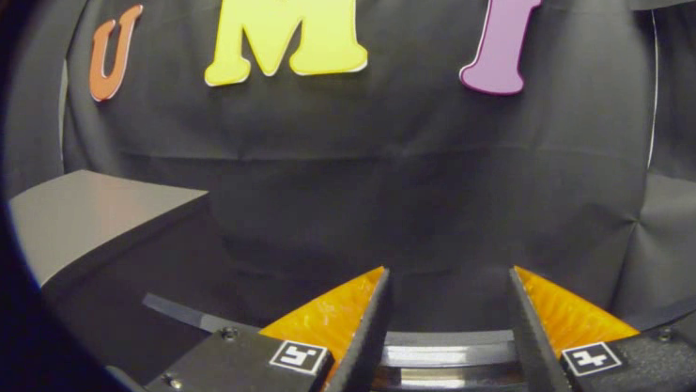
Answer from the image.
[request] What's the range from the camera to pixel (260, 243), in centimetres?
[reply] ~68.9cm
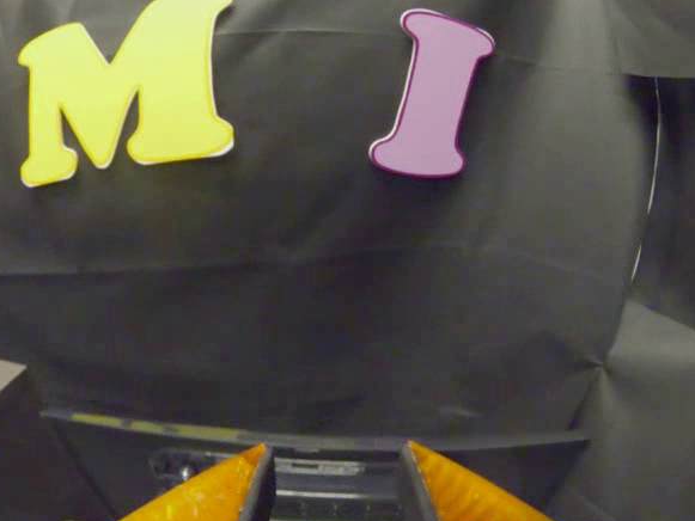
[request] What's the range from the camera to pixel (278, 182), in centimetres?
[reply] ~50.8cm
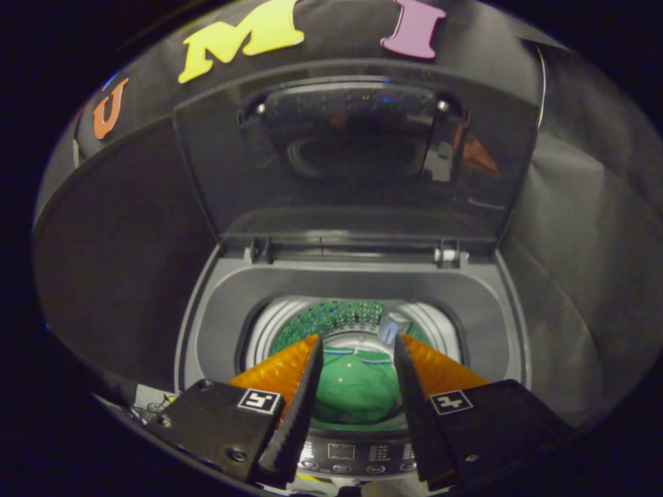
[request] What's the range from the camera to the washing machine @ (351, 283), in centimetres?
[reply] ~24.1cm
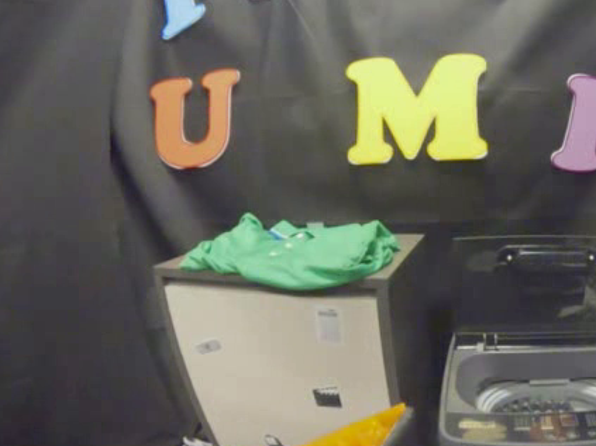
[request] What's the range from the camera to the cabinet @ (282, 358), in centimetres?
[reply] ~63.5cm
